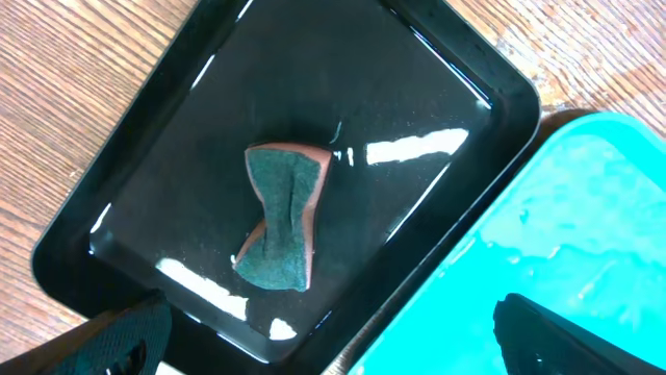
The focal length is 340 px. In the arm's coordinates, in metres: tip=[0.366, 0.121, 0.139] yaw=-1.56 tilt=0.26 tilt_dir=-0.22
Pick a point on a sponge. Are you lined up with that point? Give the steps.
Sponge: at (287, 166)
Going straight down, the gripper lands at: (320, 200)
Error right in the image ≈ -0.020 m
Error up in the image ≈ 0.025 m
Image right, in the arm's axes = (cos(yaw), sin(yaw)) = (cos(-1.56), sin(-1.56)) = (0.011, -1.000)
Image up, in the arm's axes = (-sin(yaw), cos(yaw)) = (1.000, 0.011)
Move = error right * image right + error up * image up = -0.020 * (0.011, -1.000) + 0.025 * (1.000, 0.011) = (0.025, 0.020) m
New position = tip + move = (0.366, 0.121) + (0.025, 0.020) = (0.391, 0.141) m
Distance to move = sqrt(0.025^2 + 0.020^2) = 0.032 m
Lined up (within 0.02 m)? 0.032 >= 0.02, so no
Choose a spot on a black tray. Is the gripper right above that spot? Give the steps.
Black tray: at (368, 78)
Going straight down, the gripper lands at: (320, 200)
Error right in the image ≈ 0.031 m
Error up in the image ≈ 0.078 m
Image right, in the arm's axes = (cos(yaw), sin(yaw)) = (cos(-1.56), sin(-1.56)) = (0.011, -1.000)
Image up, in the arm's axes = (-sin(yaw), cos(yaw)) = (1.000, 0.011)
Move = error right * image right + error up * image up = 0.031 * (0.011, -1.000) + 0.078 * (1.000, 0.011) = (0.078, -0.030) m
New position = tip + move = (0.366, 0.121) + (0.078, -0.030) = (0.444, 0.091) m
Distance to move = sqrt(0.078^2 + (-0.030)^2) = 0.084 m
Lined up (within 0.02 m)? 0.084 >= 0.02, so no
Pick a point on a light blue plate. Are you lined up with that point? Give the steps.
Light blue plate: at (563, 245)
Going straight down, the gripper lands at: (320, 200)
Error right in the image ≈ 0.183 m
Error up in the image ≈ -0.038 m
Image right, in the arm's axes = (cos(yaw), sin(yaw)) = (cos(-1.56), sin(-1.56)) = (0.011, -1.000)
Image up, in the arm's axes = (-sin(yaw), cos(yaw)) = (1.000, 0.011)
Move = error right * image right + error up * image up = 0.183 * (0.011, -1.000) + (-0.038) * (1.000, 0.011) = (-0.036, -0.183) m
New position = tip + move = (0.366, 0.121) + (-0.036, -0.183) = (0.330, -0.062) m
Distance to move = sqrt((-0.036)^2 + (-0.183)^2) = 0.187 m
Lined up (within 0.02 m)? 0.187 >= 0.02, so no
